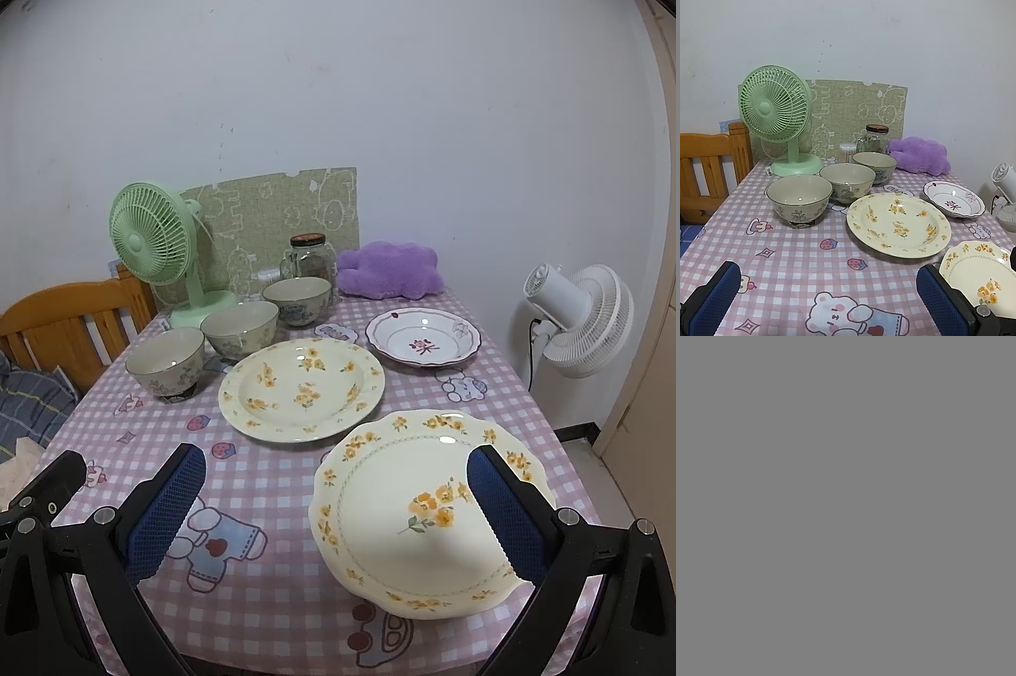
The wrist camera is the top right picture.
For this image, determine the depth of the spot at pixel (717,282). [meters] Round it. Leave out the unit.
0.07
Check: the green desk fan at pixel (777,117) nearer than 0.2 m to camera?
no
